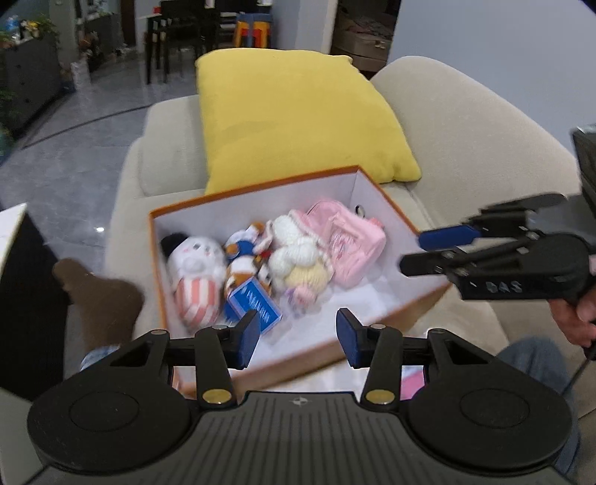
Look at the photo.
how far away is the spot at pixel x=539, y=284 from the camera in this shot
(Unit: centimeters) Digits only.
10.8
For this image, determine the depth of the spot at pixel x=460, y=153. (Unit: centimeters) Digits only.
45.0
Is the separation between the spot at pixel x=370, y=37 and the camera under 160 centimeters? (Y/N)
N
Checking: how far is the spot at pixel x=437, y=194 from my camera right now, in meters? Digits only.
0.512
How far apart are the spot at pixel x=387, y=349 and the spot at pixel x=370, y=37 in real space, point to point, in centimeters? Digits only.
314.7
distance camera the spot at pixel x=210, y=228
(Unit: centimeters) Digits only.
34.0
